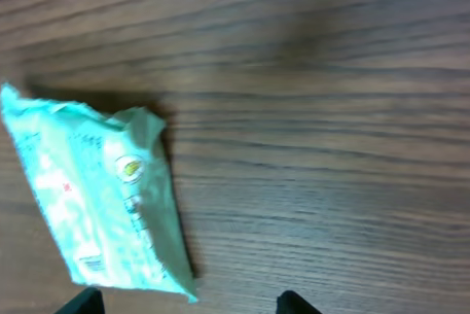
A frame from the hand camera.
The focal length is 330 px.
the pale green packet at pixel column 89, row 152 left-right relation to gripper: left
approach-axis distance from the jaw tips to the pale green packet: 2 inches
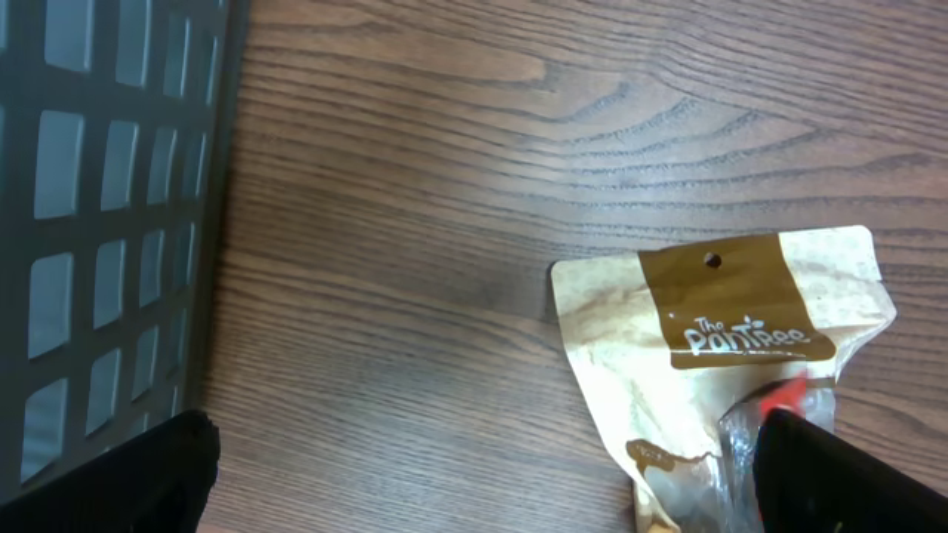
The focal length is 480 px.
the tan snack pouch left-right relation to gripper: right
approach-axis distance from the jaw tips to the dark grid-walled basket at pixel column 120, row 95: 3 inches
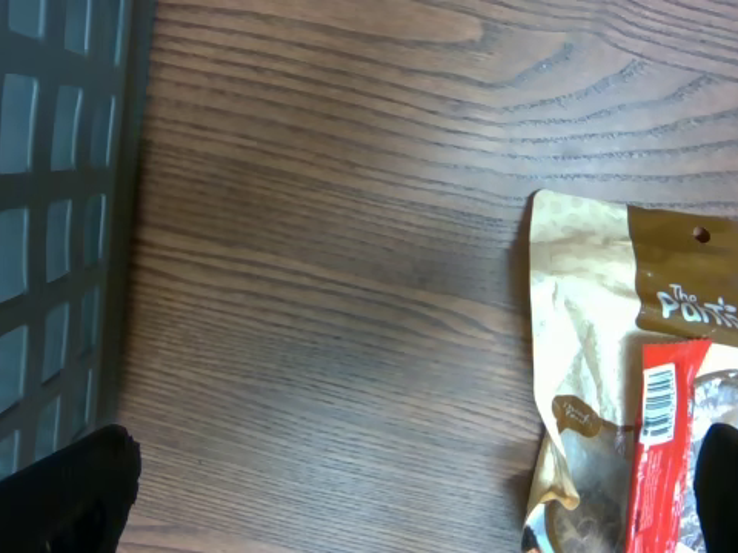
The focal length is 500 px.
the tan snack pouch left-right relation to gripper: right
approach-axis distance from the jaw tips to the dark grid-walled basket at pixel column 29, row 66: 3 inches
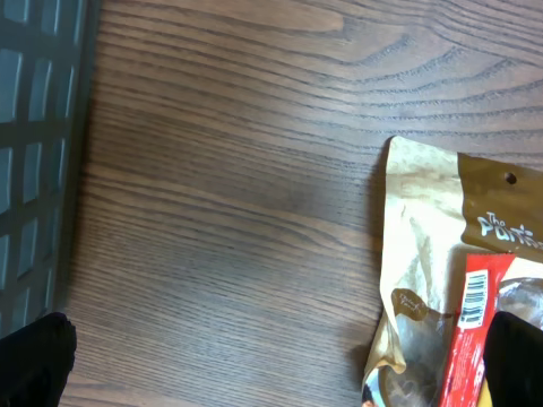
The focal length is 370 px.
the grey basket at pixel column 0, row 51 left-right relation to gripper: left
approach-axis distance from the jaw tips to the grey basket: 3 inches
